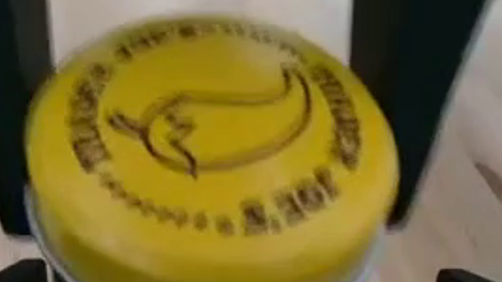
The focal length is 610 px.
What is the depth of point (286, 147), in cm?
7.5
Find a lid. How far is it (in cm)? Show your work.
Pixel: (211, 153)
Edges: (31, 174), (397, 174)
Size in pixels = 397 - 31 = 366 px
Physical size ~ 4.5 cm
Depth = focal length * physical size / size in pixels = 610 * 4.5 / 366 = 7.5 cm
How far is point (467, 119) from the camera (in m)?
0.36
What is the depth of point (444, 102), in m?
0.08
